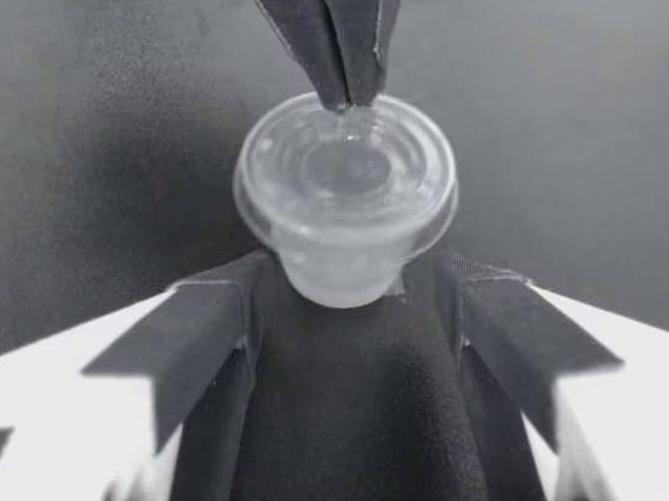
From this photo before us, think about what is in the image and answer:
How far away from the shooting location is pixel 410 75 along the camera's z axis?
205 mm

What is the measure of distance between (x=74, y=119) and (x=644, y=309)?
0.470 ft

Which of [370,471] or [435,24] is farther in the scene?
[435,24]

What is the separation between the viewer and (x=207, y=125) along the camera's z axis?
0.630 feet

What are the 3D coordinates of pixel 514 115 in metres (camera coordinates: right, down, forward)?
(0.047, -0.036, 0.202)

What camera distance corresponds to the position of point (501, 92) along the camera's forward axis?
0.205 metres

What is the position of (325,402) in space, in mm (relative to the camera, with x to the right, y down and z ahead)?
(-2, 32, 162)

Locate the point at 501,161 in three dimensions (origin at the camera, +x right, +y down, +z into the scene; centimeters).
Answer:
(4.2, -2.3, 19.4)

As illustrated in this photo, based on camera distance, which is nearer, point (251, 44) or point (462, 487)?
point (462, 487)

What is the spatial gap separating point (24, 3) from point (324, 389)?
13.1 centimetres

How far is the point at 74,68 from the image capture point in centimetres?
19.7

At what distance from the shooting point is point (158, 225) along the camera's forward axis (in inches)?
7.00

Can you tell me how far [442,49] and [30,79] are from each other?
0.107 metres

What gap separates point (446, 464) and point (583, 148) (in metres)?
0.092

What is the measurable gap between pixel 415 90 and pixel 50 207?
9.5 cm

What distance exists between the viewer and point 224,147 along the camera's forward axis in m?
0.189

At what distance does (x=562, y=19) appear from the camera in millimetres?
220

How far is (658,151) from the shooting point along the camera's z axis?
7.90 inches

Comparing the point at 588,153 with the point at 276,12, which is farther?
the point at 588,153

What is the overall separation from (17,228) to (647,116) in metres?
0.162

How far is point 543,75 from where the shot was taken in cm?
21.0
